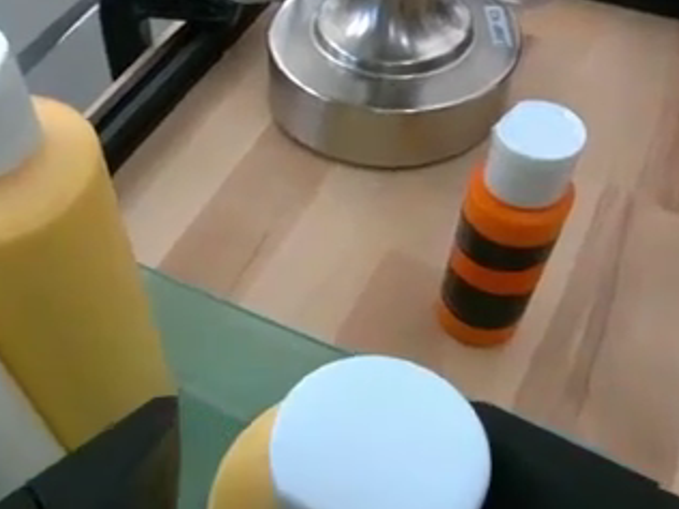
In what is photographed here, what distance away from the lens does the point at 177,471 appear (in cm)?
9.9

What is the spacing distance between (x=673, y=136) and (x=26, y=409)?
12.95 inches

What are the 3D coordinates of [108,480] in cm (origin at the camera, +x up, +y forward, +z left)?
(-2.5, 7.3, 2.5)

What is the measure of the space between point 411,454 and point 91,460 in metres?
0.038

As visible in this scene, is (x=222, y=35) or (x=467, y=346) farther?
(x=222, y=35)

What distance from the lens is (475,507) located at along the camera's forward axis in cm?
8.0

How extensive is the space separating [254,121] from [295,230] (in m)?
0.079

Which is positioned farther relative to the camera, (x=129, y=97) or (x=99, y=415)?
(x=129, y=97)

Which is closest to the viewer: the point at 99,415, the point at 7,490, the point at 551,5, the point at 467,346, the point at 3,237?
the point at 3,237

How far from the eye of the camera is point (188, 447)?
0.248 meters

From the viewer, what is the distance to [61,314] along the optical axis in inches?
6.38

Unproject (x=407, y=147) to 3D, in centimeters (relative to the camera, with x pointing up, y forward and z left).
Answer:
(5.0, 33.9, -3.1)

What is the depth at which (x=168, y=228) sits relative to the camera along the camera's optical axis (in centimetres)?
31.9

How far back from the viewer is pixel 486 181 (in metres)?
0.235

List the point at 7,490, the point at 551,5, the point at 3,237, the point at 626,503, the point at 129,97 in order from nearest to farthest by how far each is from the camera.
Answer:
the point at 626,503 → the point at 3,237 → the point at 7,490 → the point at 129,97 → the point at 551,5

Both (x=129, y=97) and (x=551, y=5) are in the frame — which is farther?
(x=551, y=5)

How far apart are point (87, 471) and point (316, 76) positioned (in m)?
0.285

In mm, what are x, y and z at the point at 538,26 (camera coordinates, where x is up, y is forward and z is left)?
(130, 425, -112)

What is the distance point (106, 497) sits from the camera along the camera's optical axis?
0.069 meters

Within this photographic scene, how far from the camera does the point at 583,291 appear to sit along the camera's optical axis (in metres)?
0.306

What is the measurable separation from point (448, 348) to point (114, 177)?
18.2 cm

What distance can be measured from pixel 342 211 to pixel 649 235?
5.36 inches

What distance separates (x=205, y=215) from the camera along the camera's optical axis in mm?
325
